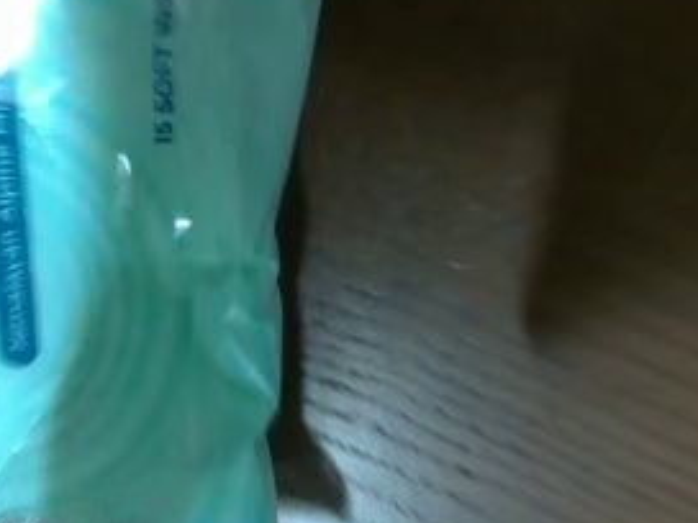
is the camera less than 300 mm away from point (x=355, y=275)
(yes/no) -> yes
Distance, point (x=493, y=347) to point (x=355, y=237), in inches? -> 1.0 in
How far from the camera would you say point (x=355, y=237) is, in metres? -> 0.113 m
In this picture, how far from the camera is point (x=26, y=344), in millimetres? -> 95 mm
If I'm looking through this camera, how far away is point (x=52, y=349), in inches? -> 3.8 in
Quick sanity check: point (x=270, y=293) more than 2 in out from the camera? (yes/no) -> yes
